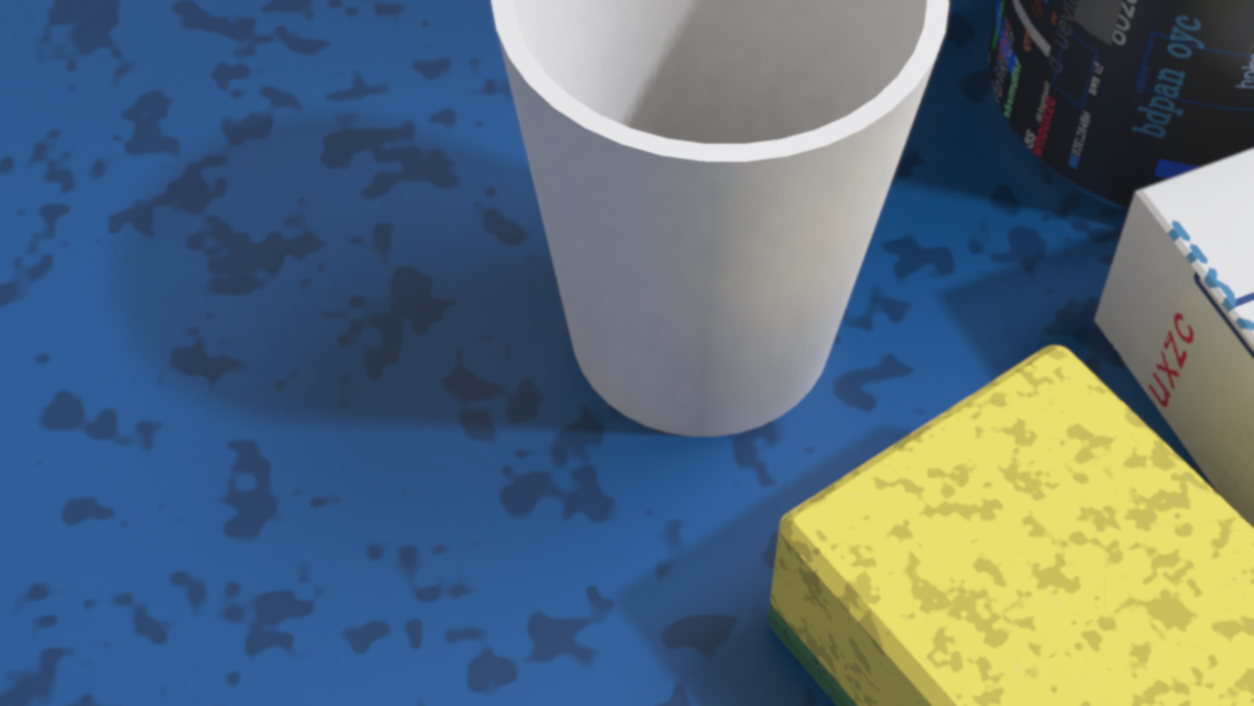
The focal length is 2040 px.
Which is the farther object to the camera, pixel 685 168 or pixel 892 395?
pixel 892 395

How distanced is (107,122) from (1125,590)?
8.23 inches

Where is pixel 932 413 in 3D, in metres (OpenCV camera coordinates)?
(0.052, 0.010, 0.349)

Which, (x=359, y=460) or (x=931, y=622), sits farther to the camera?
(x=359, y=460)

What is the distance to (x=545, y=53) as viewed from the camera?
0.31m

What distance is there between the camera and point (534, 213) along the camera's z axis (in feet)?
1.23

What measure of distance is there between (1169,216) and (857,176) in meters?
0.07

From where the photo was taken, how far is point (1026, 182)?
37.9cm

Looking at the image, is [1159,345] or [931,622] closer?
[931,622]

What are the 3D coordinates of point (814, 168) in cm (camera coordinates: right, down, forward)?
(2.6, -2.5, 27.9)

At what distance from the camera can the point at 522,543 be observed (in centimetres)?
33.4

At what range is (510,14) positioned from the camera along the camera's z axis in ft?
0.95

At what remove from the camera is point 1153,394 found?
349mm

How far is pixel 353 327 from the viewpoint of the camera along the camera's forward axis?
0.36 m

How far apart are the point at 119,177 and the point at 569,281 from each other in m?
0.10

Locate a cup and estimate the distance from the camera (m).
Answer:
(712,231), 0.289 m

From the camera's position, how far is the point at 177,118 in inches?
15.26

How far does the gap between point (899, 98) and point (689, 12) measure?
0.204 ft
